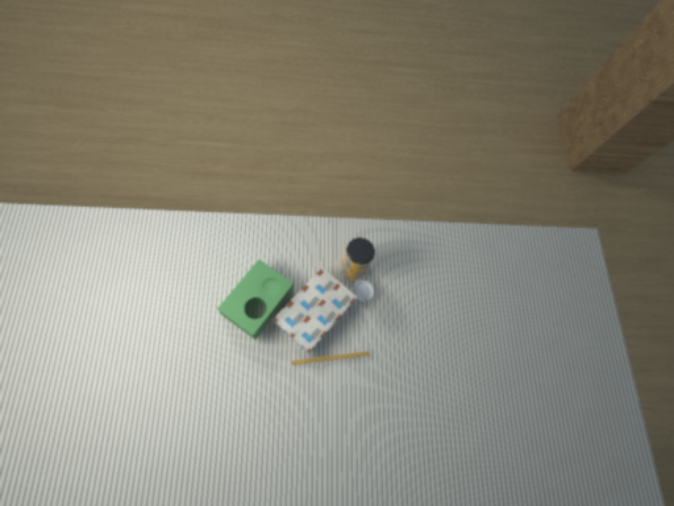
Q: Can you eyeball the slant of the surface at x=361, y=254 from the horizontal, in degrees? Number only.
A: 2
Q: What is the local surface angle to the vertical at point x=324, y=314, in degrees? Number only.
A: 90
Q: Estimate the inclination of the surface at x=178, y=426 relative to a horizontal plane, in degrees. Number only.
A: 0
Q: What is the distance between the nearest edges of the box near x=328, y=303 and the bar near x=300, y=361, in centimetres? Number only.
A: 1.0
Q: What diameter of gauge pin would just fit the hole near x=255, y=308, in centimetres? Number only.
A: 5.0
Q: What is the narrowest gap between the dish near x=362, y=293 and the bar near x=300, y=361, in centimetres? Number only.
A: 11.8
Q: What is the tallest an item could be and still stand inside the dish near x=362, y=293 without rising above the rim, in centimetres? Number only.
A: 1.1
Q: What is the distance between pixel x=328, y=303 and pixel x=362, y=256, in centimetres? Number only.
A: 13.9
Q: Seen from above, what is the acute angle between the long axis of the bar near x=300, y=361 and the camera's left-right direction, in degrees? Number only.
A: 8
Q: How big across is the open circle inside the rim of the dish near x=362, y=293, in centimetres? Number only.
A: 4.9
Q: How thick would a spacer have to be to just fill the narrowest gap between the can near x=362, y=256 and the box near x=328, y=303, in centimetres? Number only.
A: 3.2
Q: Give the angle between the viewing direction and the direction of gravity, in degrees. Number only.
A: 22
